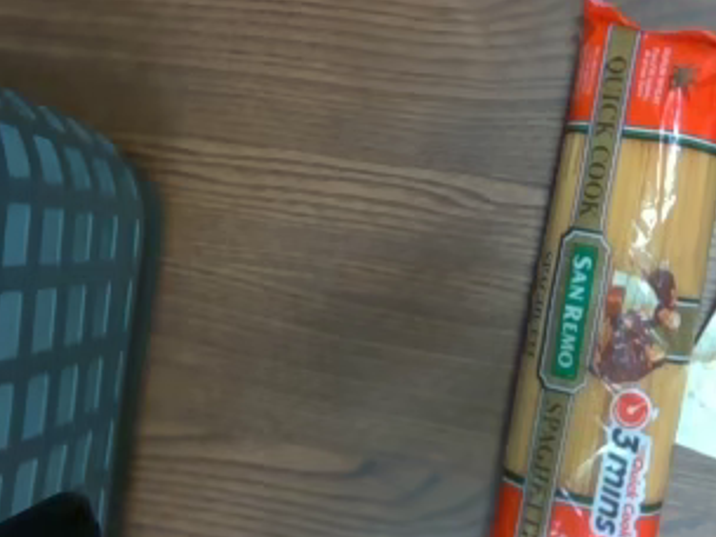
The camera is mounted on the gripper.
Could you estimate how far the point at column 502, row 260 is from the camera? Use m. about 0.405 m
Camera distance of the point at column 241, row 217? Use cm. about 44.5 cm
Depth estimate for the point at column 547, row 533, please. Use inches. about 14.3 in
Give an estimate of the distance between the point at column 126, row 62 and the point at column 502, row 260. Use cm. about 24.2 cm
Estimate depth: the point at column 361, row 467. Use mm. about 429 mm
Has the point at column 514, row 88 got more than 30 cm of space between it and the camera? yes
